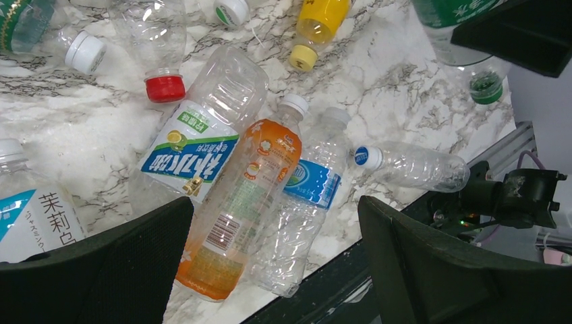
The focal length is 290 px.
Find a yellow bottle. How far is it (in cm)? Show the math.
Pixel: (322, 15)
Endpoints: (298, 19), (333, 38)
Apparent span = sqrt((333 - 298)^2 + (38 - 19)^2) = 40 px
Real span: about 4.7 cm
Distance from the camera = focal length * real span / apparent span = 290 * 4.7 / 40 = 34.1 cm
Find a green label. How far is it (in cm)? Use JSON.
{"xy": [438, 16], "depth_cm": 23.6}
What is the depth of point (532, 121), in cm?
68.0
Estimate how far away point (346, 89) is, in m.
0.410
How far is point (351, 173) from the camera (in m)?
0.418
